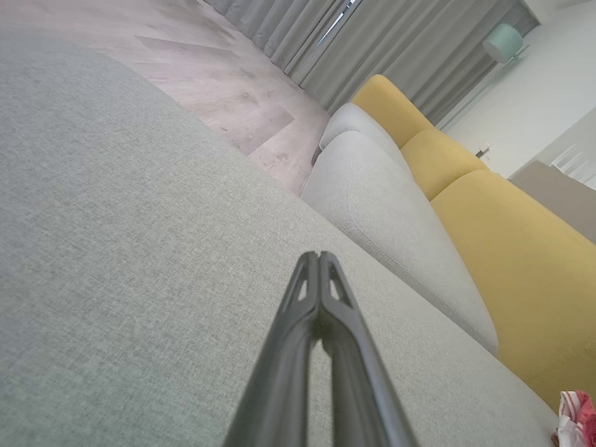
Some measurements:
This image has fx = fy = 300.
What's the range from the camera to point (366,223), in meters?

about 0.63 metres

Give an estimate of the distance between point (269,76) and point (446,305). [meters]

about 2.63 metres

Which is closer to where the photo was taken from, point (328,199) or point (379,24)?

point (328,199)

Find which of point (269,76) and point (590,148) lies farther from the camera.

point (269,76)

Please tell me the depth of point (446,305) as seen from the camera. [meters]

about 0.64 metres

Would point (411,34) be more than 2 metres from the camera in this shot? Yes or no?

yes

